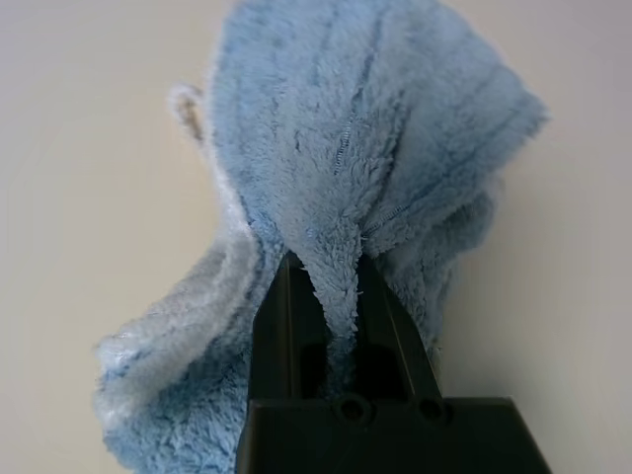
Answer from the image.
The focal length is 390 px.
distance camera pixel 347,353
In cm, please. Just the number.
10.0
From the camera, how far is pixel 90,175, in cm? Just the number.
18.4
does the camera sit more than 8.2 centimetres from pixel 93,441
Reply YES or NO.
YES.
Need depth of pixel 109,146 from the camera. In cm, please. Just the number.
18.5
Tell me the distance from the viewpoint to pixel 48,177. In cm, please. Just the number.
18.5
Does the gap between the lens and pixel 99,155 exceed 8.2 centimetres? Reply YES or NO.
YES.
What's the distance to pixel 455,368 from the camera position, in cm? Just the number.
16.4
